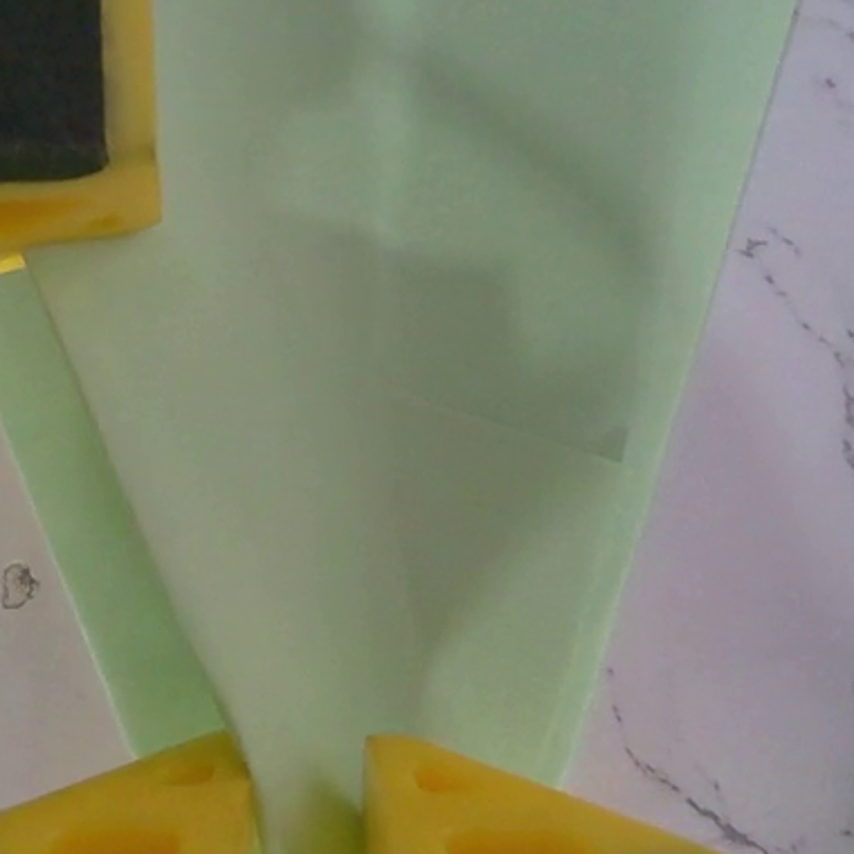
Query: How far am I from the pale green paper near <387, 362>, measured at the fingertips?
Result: 4.8 centimeters
